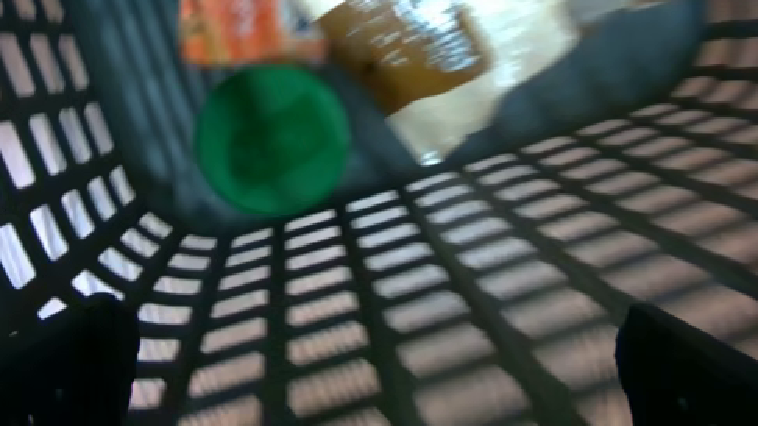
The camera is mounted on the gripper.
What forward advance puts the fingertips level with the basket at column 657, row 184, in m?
0.121 meters.
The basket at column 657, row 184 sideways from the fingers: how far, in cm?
Right: 12.5 centimeters.
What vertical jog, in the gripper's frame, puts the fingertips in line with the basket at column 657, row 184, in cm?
Down: 4.0 centimeters.
